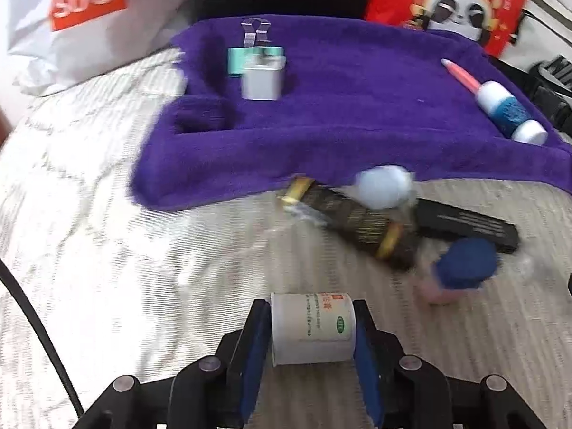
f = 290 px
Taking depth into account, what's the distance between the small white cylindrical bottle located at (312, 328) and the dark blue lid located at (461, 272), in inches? Just about 2.7 in.
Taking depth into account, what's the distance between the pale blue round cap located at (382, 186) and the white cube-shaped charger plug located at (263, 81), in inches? Just about 4.6 in.
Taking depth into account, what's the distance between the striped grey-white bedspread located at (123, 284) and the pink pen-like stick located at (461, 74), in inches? Just about 14.7 in.
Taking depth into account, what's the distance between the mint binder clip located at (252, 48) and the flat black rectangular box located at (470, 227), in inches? Just about 8.6 in.
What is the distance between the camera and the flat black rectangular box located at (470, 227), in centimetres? 15.4 cm.
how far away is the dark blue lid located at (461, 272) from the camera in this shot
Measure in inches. 4.4 in from the camera.
